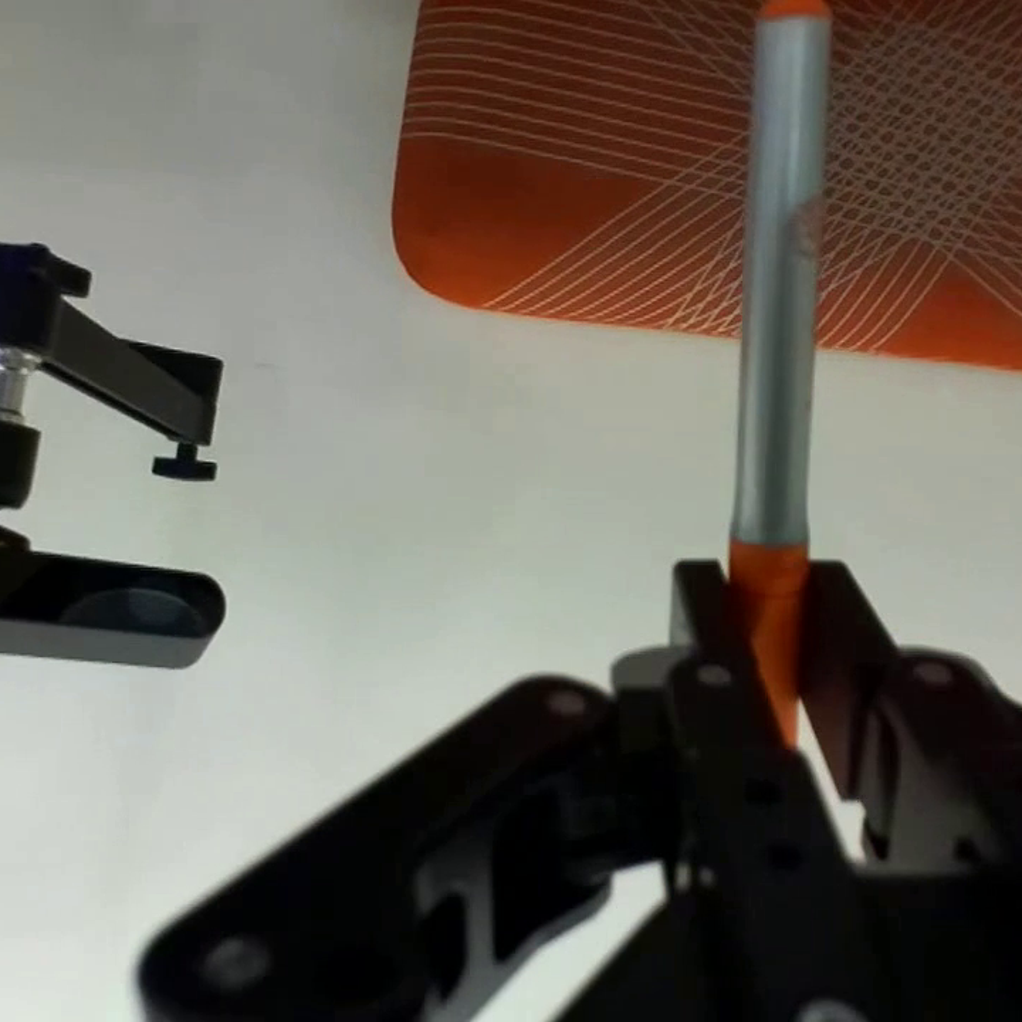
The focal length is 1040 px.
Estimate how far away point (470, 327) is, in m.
1.027
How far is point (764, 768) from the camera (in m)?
0.101
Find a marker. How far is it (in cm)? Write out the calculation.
Position in the image: (779, 368)
Edges: (739, 371), (812, 374)
Size in pixels = √((812 − 739)² + (374 − 371)²) = 73 px
True size ≈ 1.1 cm
Distance from the camera = focal length × true size / size in pixels = 1040 × 1.1 / 73 = 15.7 cm
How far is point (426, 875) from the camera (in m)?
0.094
